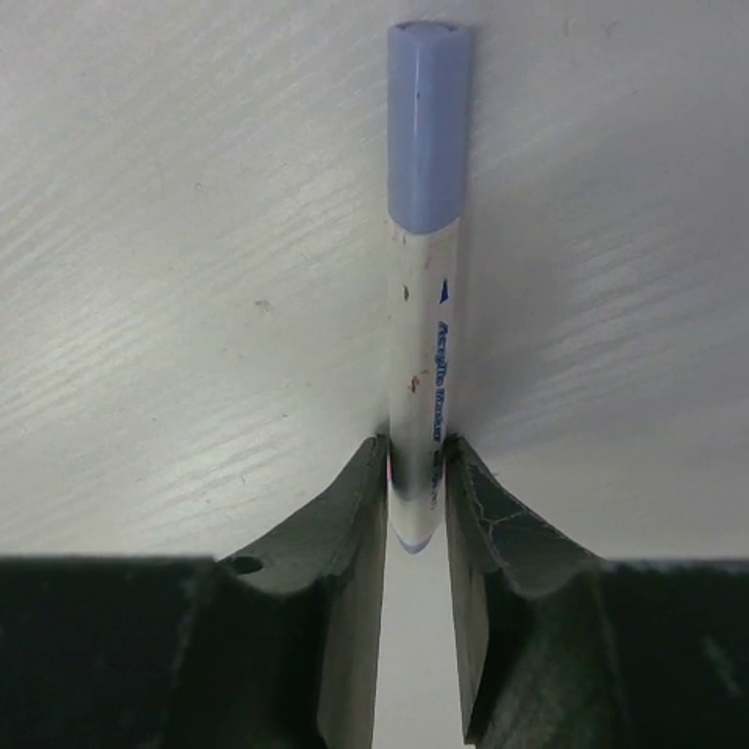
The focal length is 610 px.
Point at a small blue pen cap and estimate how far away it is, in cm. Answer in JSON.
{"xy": [429, 53], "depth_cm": 8.8}
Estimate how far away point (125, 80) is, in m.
0.10
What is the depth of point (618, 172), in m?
0.10
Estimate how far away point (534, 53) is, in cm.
9.3
